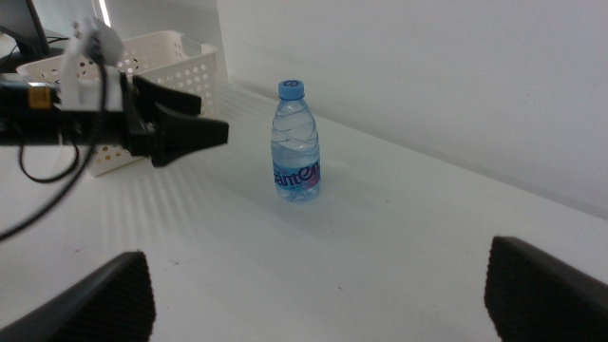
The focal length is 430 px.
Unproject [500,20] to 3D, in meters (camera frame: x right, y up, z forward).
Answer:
(0.261, 0.196, 0.555)

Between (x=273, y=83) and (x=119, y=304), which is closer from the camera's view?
(x=119, y=304)

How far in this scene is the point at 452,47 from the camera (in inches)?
24.06

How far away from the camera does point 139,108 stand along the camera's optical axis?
0.406m

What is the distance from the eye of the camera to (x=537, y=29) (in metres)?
0.531

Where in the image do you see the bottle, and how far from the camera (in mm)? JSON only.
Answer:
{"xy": [295, 142], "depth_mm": 543}

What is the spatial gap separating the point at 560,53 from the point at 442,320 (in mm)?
356

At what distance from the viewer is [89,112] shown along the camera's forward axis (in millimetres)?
374

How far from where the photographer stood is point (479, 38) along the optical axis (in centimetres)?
58.2

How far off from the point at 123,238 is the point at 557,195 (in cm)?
59.3

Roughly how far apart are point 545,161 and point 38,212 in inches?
27.84

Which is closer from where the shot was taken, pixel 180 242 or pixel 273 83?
pixel 180 242

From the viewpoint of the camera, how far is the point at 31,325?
0.084m

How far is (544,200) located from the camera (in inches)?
22.82

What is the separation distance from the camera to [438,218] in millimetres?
552

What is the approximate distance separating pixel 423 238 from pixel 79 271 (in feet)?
1.344

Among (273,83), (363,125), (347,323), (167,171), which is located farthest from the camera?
(273,83)

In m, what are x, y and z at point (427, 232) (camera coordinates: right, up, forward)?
(0.160, -0.073, 0.531)
